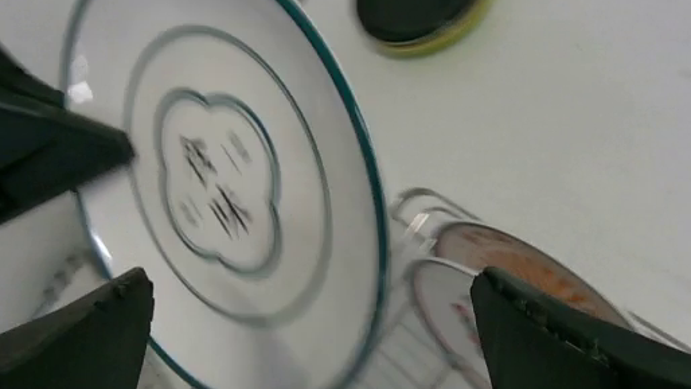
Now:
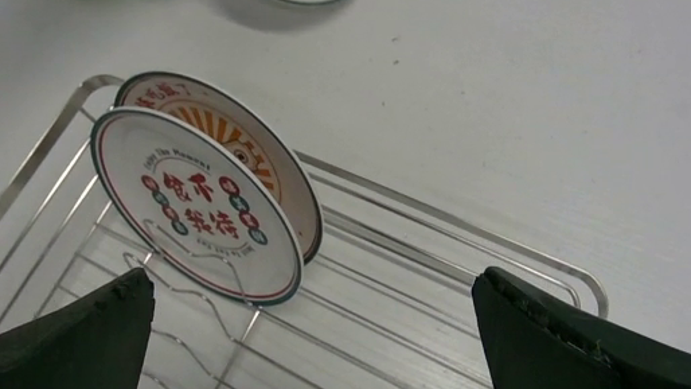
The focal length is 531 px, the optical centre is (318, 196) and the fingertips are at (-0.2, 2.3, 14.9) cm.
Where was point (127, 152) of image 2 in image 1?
[441, 288]
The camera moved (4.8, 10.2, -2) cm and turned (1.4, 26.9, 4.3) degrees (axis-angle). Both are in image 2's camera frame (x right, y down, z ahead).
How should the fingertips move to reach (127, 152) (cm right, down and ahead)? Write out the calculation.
Match in image 1: (441, 288)
Lens distortion: small
With the camera's turn undone = (441, 288) rotated by (-1.4, -26.9, -4.3) degrees = (194, 302)
Shift in y = 302 - 152 = 150 px
Pixels from centre = 302 - 196 = 106 px
Depth = (focal length * move down - pixels from centre * move ahead) / shift = (531 * 10.2 - 106 * (-2)) / 150 = (5416.2 - (-212)) / 150 = 5628.2 / 150 = 37.5 cm
Right of the camera = (x - centre x) * depth / focal length = (127 - 318) * 37.5 / 531 = -13.5 cm
Down from the camera = (y - centre y) * depth / focal length = (152 - 196) * 37.5 / 531 = -3.1 cm
Offset = (right, down, depth) - fingertips = (-13.5, -3.1, 37.5) - (-0.2, 2.3, 14.9) = (-13.3, -5.4, 22.6) cm
Would the fingertips close on that exact spot? no
